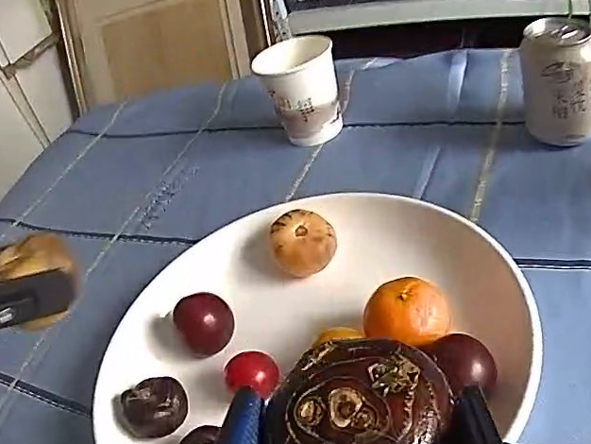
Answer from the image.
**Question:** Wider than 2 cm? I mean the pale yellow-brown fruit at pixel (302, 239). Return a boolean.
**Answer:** True

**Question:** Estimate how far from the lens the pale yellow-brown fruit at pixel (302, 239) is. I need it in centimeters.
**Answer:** It's roughly 37.1 cm from the lens.

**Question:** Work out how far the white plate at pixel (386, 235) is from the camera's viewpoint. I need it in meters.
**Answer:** Roughly 0.384 m.

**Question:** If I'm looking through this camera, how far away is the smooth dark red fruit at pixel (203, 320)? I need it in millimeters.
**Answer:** 339 mm.

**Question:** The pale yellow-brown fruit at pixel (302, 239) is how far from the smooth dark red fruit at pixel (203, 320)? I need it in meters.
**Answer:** They're about 0.082 m apart.

